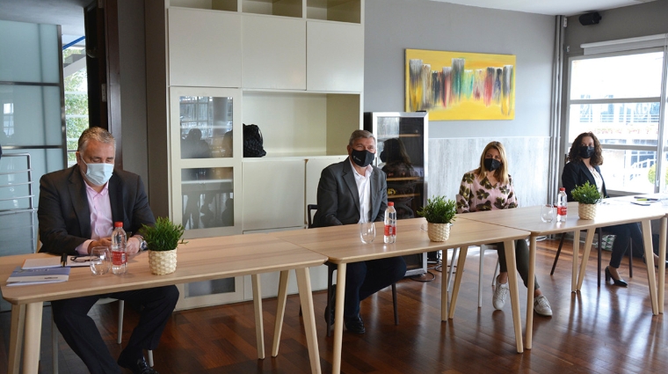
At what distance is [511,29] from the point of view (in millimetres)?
6367

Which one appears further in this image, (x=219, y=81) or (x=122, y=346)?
(x=219, y=81)

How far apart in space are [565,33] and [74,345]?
20.0 ft

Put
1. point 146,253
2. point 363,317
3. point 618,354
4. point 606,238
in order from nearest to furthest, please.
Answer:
point 146,253 → point 618,354 → point 363,317 → point 606,238

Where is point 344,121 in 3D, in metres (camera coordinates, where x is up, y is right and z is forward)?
(0.53, 0.09, 4.91)

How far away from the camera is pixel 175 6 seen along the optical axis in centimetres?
406

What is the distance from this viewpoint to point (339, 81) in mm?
4645

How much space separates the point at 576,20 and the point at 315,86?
12.1 ft

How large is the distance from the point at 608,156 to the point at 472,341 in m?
3.91

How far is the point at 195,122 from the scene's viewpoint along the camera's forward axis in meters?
4.16

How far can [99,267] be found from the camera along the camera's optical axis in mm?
2420

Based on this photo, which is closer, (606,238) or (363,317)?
(363,317)

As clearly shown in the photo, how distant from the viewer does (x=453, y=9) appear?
19.4ft

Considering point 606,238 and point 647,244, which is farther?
point 606,238

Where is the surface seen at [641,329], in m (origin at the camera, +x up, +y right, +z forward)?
(-0.91, 1.96, 3.83)

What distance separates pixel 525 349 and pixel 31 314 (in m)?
2.61

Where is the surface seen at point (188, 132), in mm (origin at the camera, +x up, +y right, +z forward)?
(378, -1009, 4152)

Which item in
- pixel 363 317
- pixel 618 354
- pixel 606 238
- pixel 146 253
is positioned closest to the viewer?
pixel 146 253

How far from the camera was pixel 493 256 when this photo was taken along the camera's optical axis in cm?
596

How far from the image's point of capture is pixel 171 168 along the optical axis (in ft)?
13.5

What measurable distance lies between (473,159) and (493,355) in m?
3.13

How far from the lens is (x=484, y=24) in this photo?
616 cm

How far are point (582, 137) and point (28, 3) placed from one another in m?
5.27
